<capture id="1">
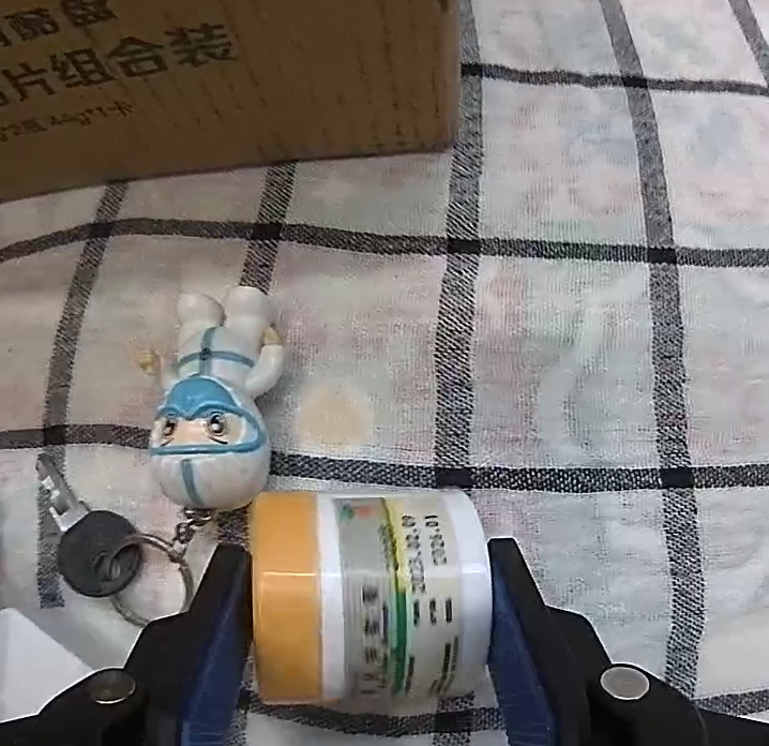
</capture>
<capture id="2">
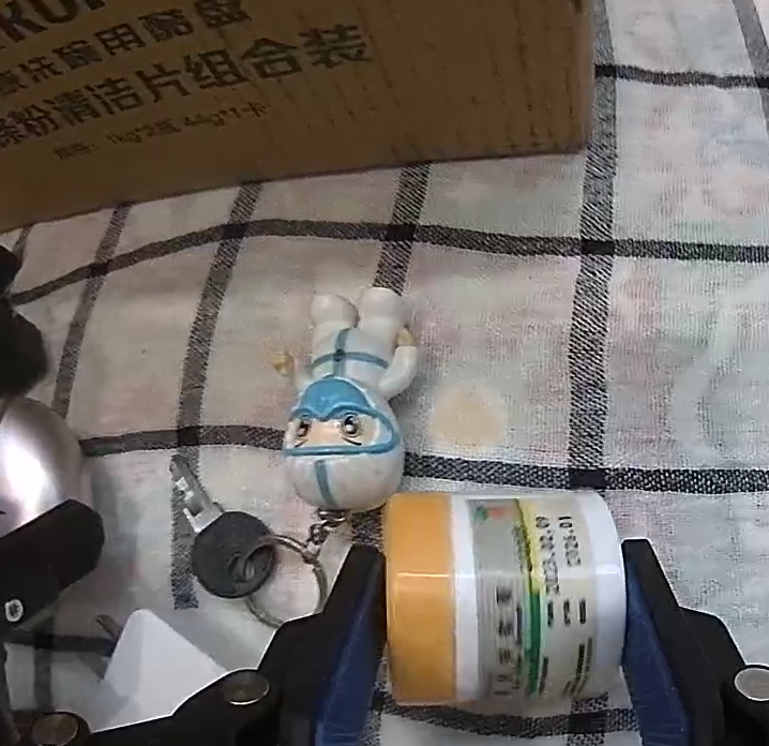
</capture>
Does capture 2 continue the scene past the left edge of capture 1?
yes
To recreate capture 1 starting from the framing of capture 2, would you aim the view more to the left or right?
right
